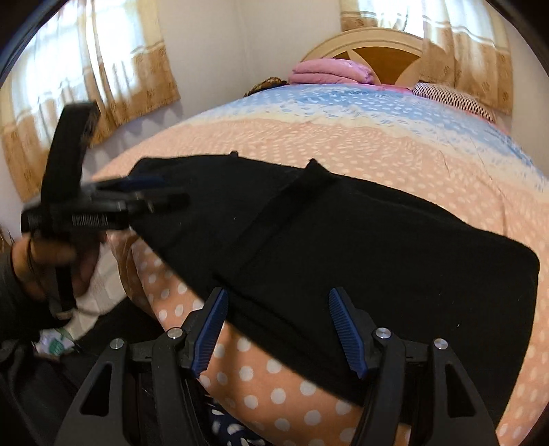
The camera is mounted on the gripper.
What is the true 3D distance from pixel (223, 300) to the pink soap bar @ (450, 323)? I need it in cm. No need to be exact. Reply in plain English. This photo doesn't show any pink soap bar.
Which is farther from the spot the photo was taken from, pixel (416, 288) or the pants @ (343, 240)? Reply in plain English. Between pixel (416, 288) and the pants @ (343, 240), the object deeper in the scene is the pants @ (343, 240).
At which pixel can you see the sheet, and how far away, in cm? (377, 148), 27 cm
